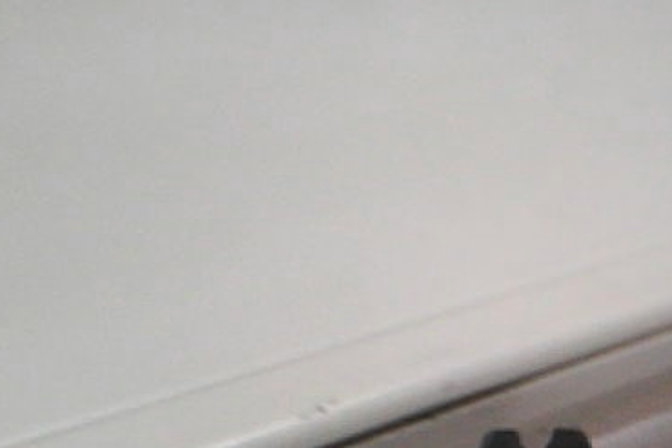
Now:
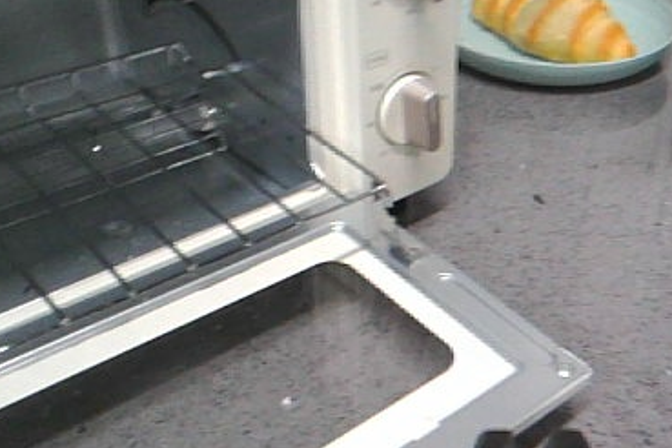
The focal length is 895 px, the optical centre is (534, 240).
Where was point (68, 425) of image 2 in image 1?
out of view
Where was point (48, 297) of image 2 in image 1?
out of view
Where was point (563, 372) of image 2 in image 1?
out of view
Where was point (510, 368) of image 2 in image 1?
out of view
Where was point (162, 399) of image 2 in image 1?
out of view
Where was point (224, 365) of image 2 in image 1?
out of view
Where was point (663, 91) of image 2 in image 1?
out of view
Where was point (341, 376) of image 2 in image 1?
out of view
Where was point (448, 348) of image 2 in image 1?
out of view
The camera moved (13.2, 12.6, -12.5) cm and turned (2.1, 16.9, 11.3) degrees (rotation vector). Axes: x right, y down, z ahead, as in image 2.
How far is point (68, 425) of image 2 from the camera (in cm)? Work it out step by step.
Match in image 1: out of view, so can't triangulate
Depth by eye: about 36.8 cm
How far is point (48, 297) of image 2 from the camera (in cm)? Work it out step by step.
Match in image 1: out of view, so can't triangulate
Depth by eye: about 35.0 cm
